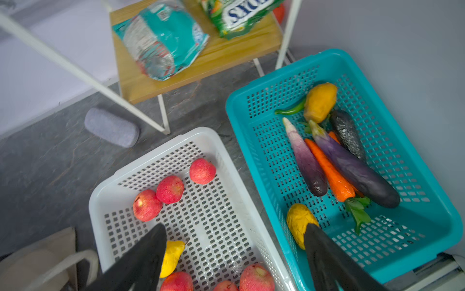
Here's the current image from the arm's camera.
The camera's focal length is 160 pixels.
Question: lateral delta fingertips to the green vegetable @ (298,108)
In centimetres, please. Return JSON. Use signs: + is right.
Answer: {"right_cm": 15.5}

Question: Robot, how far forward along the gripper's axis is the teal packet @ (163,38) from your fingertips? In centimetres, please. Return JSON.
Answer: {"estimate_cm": 23.5}

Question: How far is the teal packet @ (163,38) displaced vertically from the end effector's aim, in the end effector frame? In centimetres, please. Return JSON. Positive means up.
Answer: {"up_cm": 10.5}

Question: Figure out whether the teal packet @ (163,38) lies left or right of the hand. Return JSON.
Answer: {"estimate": "left"}

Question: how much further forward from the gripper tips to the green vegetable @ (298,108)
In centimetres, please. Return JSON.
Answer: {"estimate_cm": 31.8}

